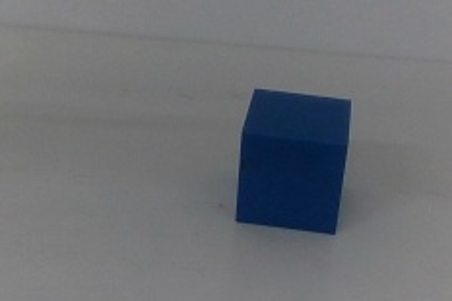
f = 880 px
I'd like to know the width of the blue cube. Round it. Tell me briefly. The blue cube: about 5 centimetres.
How long is the blue cube please? Round it. Answer in a sentence. That's around 7 centimetres.
What is the distance between the camera and the blue cube? Round it. Tell me briefly. Estimated at 43 centimetres.
